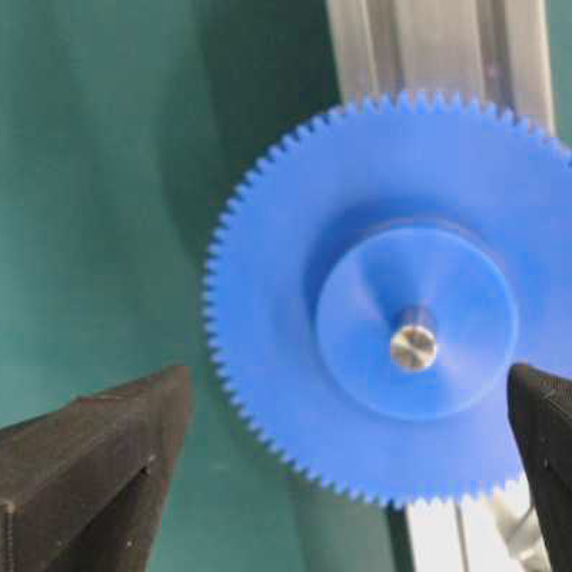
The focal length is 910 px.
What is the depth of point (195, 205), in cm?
32.7
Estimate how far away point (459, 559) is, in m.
0.327
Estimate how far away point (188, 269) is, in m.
0.335
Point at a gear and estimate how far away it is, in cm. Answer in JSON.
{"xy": [462, 308], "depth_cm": 26.1}
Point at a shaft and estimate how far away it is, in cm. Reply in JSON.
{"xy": [413, 346], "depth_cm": 25.3}
